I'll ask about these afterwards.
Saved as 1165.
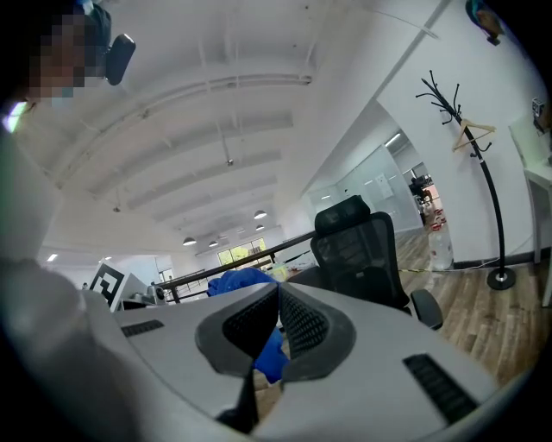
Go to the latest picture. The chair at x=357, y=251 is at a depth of 0.70 meters.
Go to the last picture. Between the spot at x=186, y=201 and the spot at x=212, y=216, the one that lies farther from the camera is the spot at x=212, y=216.
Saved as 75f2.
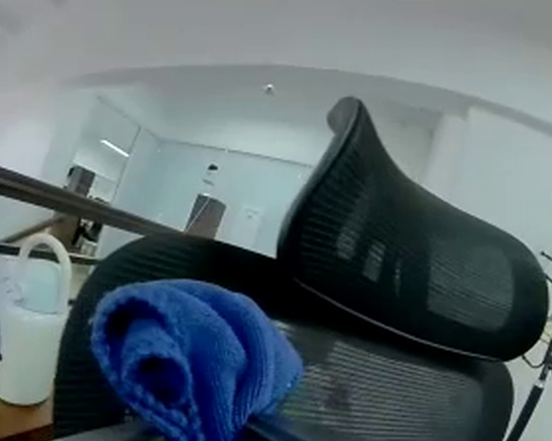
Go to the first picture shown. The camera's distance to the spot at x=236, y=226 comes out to 6.63 meters.
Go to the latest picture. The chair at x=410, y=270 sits 0.25 meters from the camera.
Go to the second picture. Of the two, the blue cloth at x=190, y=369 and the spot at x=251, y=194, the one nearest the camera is the blue cloth at x=190, y=369.
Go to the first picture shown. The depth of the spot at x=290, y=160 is 3.69 meters.
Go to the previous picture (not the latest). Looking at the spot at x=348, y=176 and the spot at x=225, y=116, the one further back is the spot at x=348, y=176.
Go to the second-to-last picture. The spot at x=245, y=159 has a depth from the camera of 3.59 meters.
